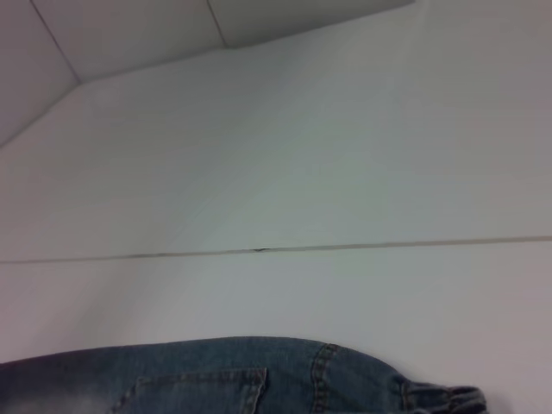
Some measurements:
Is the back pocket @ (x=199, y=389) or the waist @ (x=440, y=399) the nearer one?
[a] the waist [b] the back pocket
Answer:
a
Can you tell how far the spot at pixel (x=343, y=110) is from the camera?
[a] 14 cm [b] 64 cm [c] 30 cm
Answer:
b
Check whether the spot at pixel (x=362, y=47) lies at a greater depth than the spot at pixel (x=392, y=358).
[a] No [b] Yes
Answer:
b
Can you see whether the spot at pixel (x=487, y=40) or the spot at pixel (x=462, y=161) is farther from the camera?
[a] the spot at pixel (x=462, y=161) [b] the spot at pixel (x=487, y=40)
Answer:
b
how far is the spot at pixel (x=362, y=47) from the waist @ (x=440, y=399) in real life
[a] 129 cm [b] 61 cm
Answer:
b
